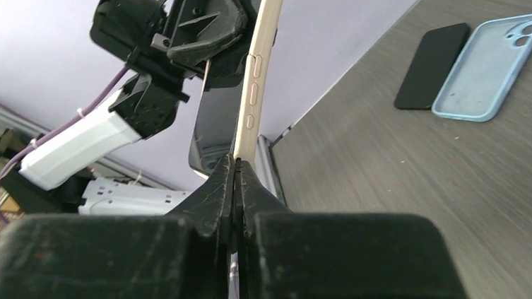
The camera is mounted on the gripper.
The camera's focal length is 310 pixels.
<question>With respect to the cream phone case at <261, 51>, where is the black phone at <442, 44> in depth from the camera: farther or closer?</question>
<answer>Farther</answer>
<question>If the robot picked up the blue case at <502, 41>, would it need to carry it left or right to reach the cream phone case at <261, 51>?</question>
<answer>Left</answer>
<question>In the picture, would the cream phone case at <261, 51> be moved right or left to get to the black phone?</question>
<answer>Right</answer>
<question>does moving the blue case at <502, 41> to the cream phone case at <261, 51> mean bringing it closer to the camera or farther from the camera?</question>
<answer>Closer</answer>
